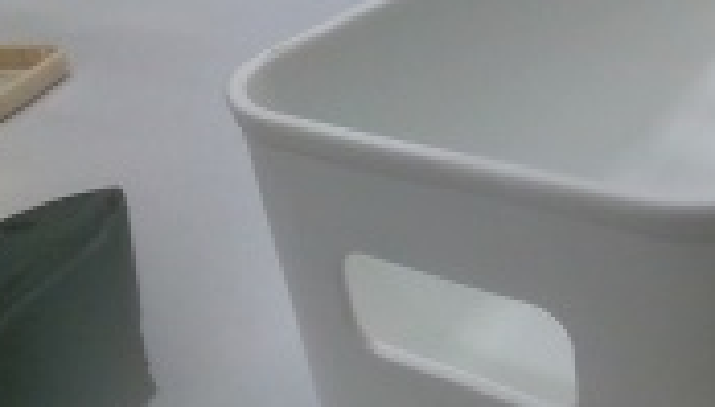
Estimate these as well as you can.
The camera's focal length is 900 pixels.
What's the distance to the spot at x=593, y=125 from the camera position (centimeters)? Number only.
27.2

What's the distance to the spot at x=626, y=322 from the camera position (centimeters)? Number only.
11.6

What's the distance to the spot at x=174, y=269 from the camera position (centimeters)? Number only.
28.5

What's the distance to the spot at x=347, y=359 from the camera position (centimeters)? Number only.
16.0

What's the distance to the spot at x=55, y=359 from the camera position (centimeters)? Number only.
7.8

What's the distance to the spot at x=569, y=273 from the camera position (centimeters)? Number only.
11.6

